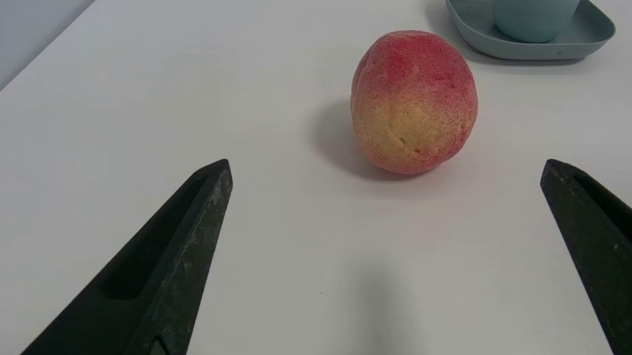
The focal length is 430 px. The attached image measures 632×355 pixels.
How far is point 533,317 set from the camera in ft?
0.593

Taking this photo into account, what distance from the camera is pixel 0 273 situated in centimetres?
20.6

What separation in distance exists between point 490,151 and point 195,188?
0.205 metres

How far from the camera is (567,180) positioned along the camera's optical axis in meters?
0.105

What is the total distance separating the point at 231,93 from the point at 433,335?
0.699ft

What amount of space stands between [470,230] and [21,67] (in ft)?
1.121

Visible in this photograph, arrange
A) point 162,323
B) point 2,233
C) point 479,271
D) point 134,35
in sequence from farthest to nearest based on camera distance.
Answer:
point 134,35 → point 2,233 → point 479,271 → point 162,323

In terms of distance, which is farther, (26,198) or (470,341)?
(26,198)

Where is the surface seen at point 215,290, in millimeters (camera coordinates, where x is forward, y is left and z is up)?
(196, 45, -51)

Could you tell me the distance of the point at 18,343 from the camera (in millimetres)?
181

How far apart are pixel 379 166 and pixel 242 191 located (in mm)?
81

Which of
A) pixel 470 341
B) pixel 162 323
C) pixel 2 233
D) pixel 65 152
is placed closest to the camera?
pixel 162 323

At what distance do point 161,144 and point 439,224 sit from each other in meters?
0.173

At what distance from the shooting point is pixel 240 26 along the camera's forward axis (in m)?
0.381

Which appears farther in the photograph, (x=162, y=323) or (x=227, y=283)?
(x=227, y=283)

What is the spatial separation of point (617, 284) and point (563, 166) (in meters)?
0.039

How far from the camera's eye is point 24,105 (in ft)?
0.987

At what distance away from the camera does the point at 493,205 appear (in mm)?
228

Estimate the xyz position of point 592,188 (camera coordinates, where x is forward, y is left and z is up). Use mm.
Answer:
(100, -69, -3)

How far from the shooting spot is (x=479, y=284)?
0.194 meters

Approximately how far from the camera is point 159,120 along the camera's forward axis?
287 millimetres

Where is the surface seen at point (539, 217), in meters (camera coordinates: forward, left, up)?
(0.221, -0.122, -0.021)

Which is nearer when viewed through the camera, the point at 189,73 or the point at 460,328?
the point at 460,328
